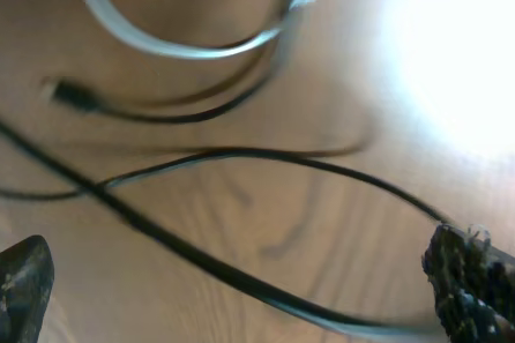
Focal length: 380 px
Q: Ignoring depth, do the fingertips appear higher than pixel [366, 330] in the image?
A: yes
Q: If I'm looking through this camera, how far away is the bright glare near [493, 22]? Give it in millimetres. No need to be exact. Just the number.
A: 168
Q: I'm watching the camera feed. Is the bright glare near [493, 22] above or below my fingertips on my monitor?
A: above
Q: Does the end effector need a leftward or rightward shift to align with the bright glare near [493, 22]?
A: right
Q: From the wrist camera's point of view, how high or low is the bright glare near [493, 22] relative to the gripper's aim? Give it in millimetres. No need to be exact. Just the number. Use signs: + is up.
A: 48
